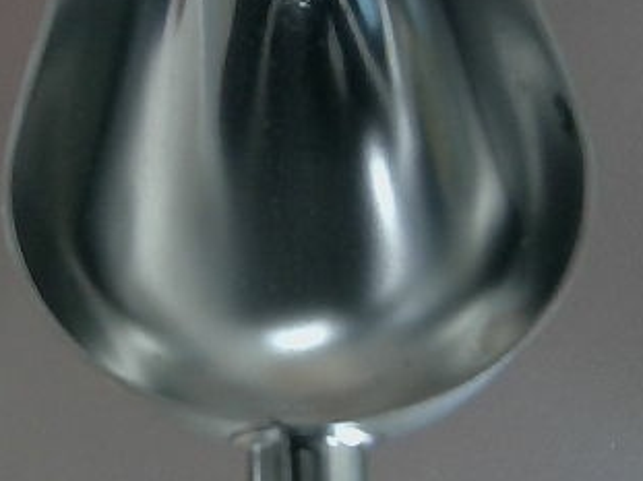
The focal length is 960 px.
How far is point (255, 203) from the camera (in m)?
0.143
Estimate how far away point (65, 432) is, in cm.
38.4
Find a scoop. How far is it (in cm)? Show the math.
Pixel: (298, 172)
Edges: (52, 312), (563, 274)
Apparent size = sqrt((563 - 52)^2 + (312 - 274)^2) = 512 px
Actual size: about 7.8 cm
Distance from the camera = focal length * actual size / apparent size = 960 * 7.8 / 512 = 14.6 cm
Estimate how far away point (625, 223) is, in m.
0.381
